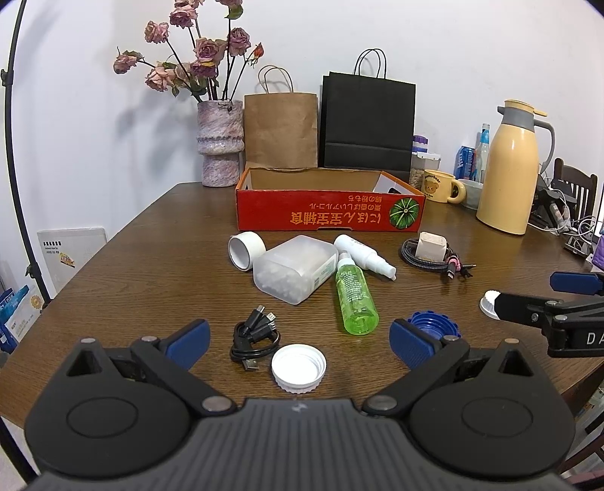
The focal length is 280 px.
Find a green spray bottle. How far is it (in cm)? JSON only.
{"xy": [359, 314], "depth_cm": 23.8}
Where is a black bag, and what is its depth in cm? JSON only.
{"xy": [368, 116], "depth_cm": 68.0}
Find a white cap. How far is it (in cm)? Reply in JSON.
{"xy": [246, 246], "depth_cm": 32.2}
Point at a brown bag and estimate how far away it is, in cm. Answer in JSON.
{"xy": [279, 121], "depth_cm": 71.7}
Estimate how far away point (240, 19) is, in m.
0.61
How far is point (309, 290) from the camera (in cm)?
29.0
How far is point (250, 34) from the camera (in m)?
0.64
